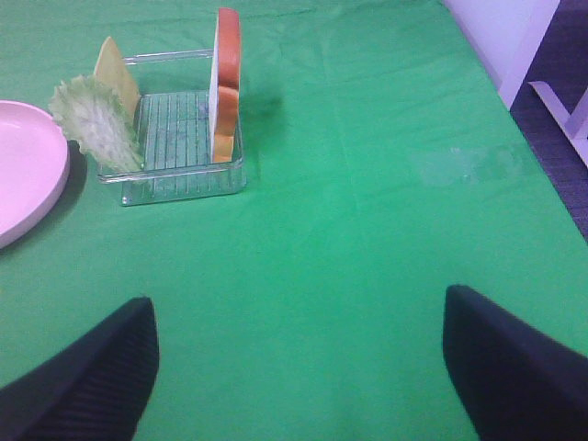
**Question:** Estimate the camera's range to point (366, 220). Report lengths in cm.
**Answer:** 43.8

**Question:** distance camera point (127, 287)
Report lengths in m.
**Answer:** 0.394

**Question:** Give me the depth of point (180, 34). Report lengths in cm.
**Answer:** 64.4

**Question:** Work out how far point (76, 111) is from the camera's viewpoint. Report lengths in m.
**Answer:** 0.409

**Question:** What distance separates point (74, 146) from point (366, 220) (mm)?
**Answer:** 323

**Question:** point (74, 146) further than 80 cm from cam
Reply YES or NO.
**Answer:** NO

